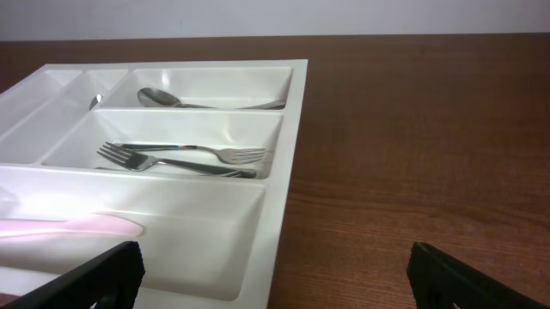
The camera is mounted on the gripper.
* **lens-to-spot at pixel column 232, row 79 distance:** 0.396 meters
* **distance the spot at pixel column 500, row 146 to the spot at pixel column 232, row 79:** 0.338 meters
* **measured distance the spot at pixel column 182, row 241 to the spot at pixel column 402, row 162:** 0.240 meters
